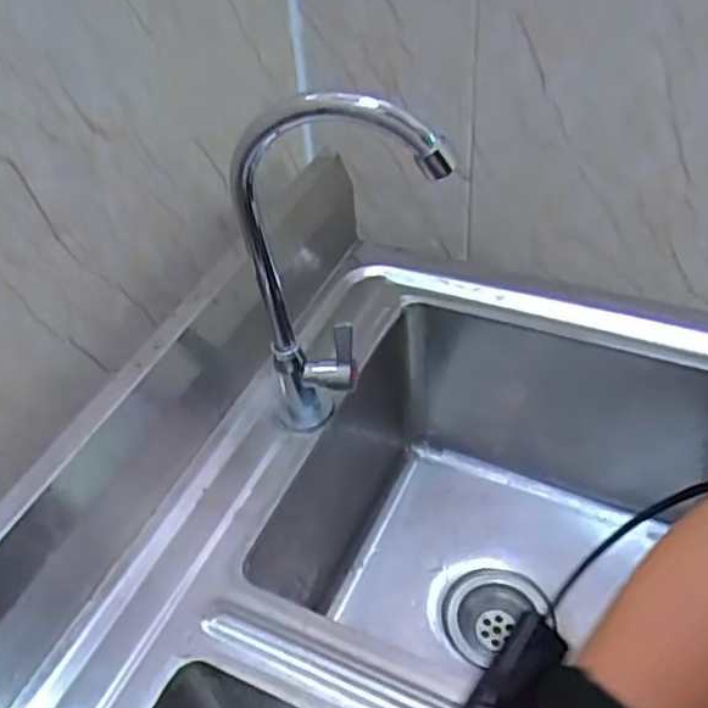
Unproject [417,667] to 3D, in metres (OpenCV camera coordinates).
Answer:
(0.042, 0.211, 0.509)

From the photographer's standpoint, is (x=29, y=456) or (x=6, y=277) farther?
(x=29, y=456)

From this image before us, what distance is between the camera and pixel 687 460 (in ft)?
2.66

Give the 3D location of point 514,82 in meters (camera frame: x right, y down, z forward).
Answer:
(0.180, -0.305, 0.836)

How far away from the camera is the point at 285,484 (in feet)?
2.03

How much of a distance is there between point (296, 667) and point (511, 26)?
655 mm

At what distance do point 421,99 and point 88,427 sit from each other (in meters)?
0.55

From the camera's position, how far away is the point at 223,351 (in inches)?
26.35

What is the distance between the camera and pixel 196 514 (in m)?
0.61

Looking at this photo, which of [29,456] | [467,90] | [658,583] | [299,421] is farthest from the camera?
[467,90]

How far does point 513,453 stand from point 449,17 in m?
0.50

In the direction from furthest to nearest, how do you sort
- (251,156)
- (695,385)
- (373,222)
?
(373,222) > (695,385) > (251,156)

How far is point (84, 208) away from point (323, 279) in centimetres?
28.3

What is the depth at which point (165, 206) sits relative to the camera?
712 mm

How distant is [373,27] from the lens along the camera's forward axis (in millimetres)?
1027

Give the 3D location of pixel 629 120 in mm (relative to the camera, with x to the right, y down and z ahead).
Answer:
(296, -252, 810)

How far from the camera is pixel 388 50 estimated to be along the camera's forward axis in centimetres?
107.1

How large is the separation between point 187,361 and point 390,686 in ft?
1.03

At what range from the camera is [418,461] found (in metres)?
0.94

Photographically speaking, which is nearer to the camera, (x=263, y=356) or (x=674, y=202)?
(x=263, y=356)

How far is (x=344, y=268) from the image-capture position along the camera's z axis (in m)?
0.83

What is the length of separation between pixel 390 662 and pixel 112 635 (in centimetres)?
20.0

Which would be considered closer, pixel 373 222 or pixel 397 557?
pixel 397 557
